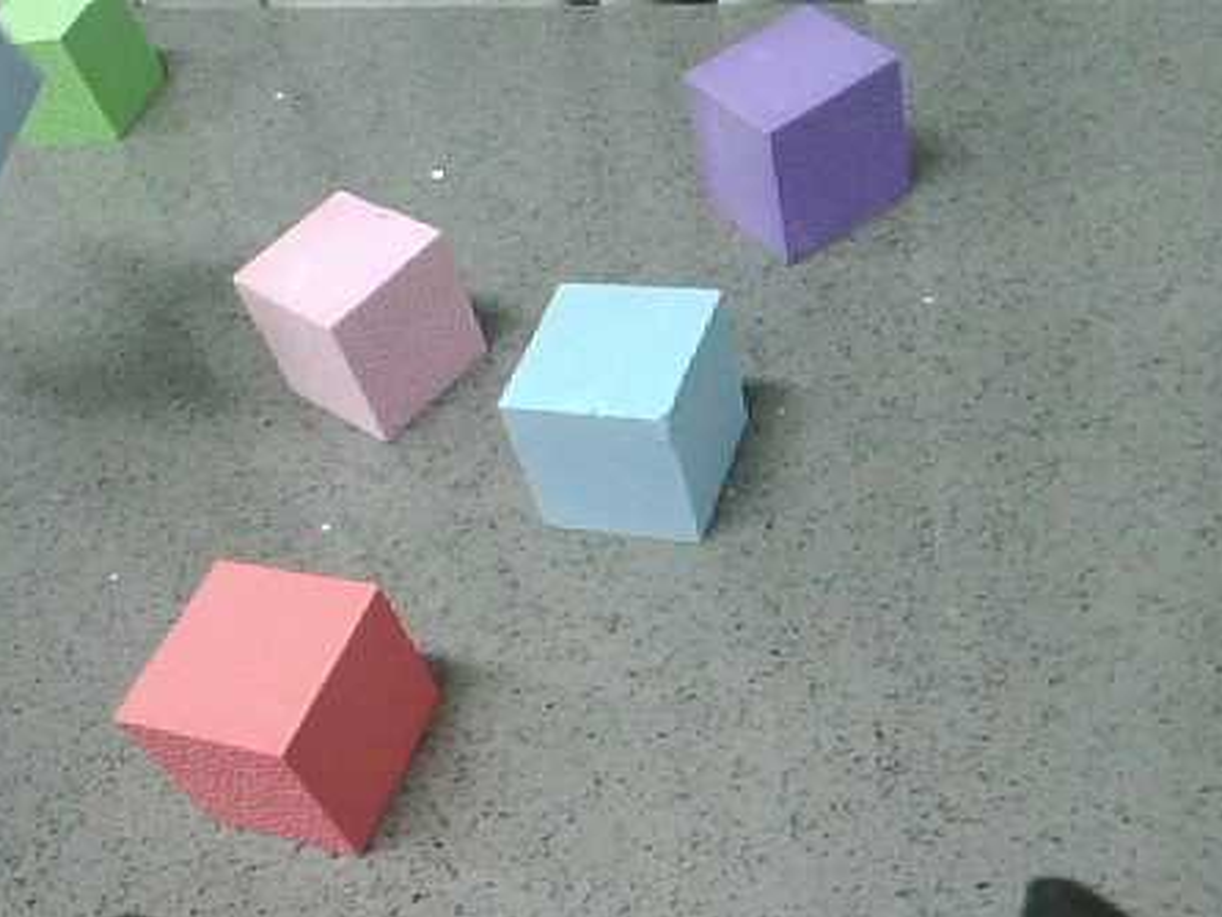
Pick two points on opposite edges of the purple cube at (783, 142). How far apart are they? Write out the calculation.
Actual size ≈ 8.6 cm
Endpoints: (708, 186), (901, 74)
Size in the image = √((901 − 708)² + (186 − 74)²) = 223 px
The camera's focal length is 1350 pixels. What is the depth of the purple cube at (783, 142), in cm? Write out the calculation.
Distance from the camera = focal length × actual size ÷ size in the image = 1350 × 8.6 ÷ 223 = 52.1 cm
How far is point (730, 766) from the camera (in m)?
0.407
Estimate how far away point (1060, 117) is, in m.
0.554
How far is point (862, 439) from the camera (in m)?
0.474
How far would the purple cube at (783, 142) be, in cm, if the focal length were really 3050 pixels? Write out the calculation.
Distance from the camera = focal length × actual size ÷ size in the image = 3050 × 8.6 ÷ 223 = 117.6 cm
